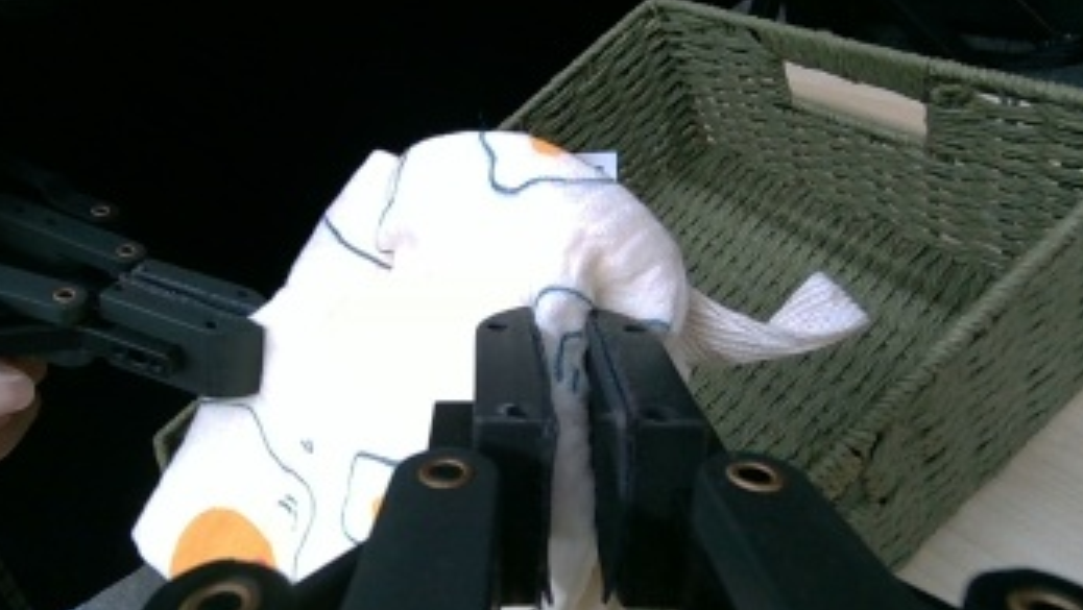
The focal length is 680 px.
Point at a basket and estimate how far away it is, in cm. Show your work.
Location: (924, 233)
Opposite edges: (674, 0), (1064, 401)
Size in the image = √((1064 − 674)² + (401 − 0)²) = 559 px
Physical size ≈ 27.1 cm
Depth = focal length × physical size ÷ size in the image = 680 × 27.1 ÷ 559 = 33.0 cm
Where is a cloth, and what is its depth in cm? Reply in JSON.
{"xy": [455, 267], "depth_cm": 15.8}
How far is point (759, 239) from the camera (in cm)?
40.4
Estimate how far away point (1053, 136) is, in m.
0.251
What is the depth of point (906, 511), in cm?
25.0
